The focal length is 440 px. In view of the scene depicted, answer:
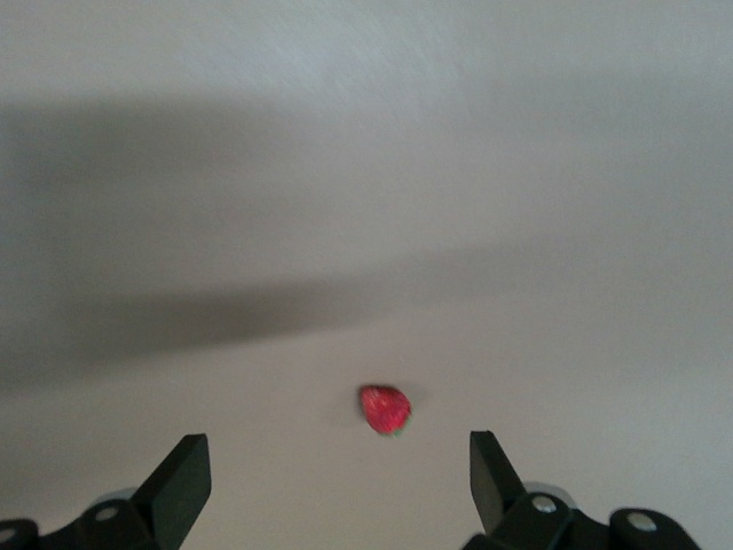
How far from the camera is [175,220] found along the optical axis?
9.28 inches

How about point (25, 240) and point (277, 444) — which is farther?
point (277, 444)

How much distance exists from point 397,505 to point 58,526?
239mm

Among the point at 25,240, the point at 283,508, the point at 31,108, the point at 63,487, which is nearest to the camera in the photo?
the point at 31,108

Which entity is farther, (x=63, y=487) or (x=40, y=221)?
(x=63, y=487)

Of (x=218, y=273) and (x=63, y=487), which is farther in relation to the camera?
(x=63, y=487)

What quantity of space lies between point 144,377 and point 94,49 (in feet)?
0.582

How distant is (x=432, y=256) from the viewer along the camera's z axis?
0.280 meters

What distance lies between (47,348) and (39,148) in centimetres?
11.0

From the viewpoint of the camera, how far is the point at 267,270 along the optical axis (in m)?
0.259

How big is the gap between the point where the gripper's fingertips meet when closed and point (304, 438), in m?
0.162

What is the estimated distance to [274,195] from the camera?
243 mm

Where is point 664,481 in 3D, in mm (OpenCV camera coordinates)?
(288, 200, 428)

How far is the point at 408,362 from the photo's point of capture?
0.308 metres

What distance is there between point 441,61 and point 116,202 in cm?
18.5

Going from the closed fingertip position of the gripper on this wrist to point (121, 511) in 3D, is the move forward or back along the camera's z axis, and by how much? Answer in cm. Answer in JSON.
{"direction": "back", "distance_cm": 6.0}

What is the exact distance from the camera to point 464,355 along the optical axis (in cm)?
31.7

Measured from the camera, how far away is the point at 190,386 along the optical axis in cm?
27.6

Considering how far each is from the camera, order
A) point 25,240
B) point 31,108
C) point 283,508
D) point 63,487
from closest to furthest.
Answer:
point 31,108, point 25,240, point 63,487, point 283,508

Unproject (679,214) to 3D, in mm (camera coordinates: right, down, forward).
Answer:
(219, -44, 309)

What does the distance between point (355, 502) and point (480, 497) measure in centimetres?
24.4

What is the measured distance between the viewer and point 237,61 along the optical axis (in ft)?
0.701

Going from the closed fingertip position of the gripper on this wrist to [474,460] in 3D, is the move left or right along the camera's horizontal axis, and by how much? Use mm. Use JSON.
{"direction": "right", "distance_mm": 44}

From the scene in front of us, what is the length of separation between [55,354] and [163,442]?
86 millimetres

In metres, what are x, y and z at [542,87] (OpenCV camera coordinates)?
(0.099, -0.109, 0.253)

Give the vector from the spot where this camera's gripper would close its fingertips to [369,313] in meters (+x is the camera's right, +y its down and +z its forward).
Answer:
(0.011, -0.036, 0.122)

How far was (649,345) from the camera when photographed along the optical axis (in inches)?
13.86
